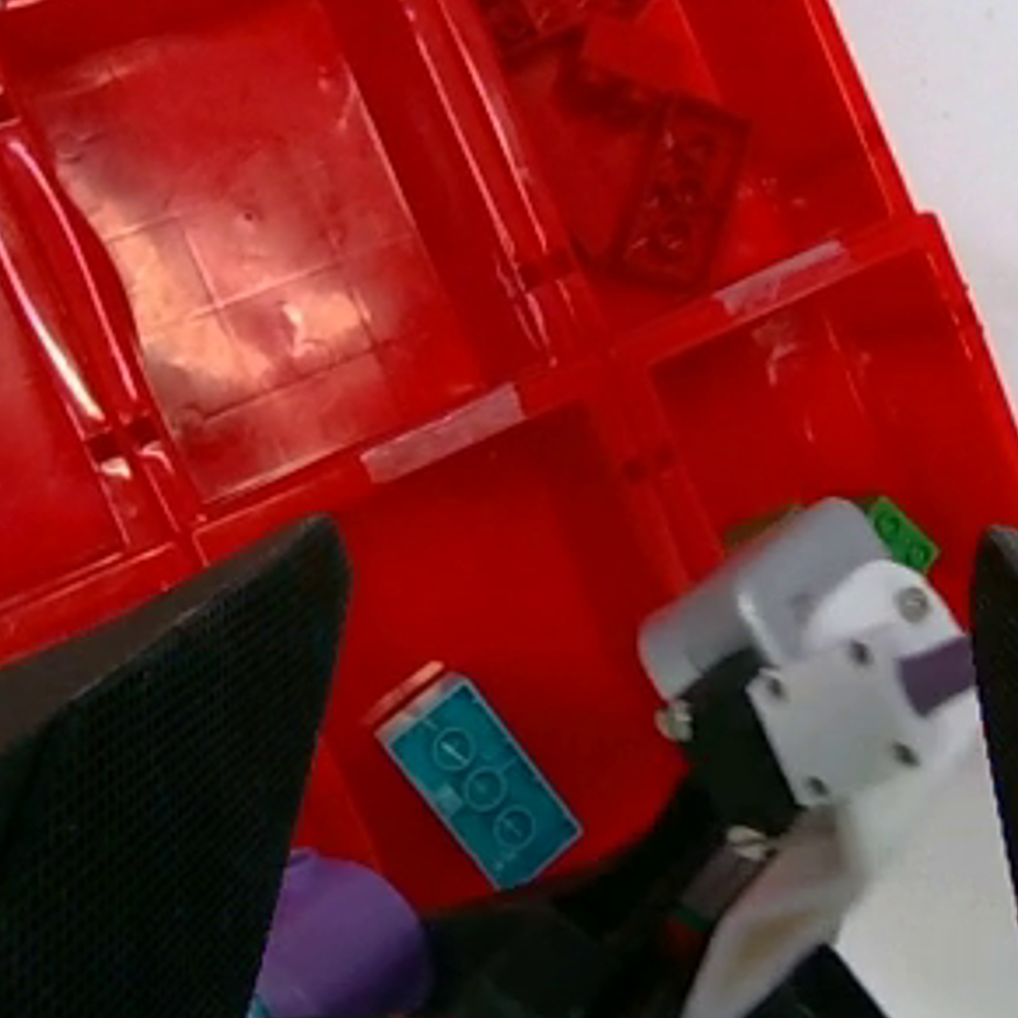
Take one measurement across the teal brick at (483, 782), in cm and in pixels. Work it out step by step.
Physical span ≈ 3.1 cm
Edges: (439, 816), (523, 753)
Span in pixels = √((523 − 439)² + (816 − 753)²) = 105 px
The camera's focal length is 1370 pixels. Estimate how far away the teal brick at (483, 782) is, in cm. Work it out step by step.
Distance from the camera = focal length × physical span ÷ span in pixels = 1370 × 3.1 ÷ 105 = 40.4 cm
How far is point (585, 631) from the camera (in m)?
0.45
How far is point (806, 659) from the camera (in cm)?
18.8
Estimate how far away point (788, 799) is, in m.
0.19
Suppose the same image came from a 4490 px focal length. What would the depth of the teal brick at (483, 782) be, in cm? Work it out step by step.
Distance from the camera = focal length × physical span ÷ span in pixels = 4490 × 3.1 ÷ 105 = 132.6 cm
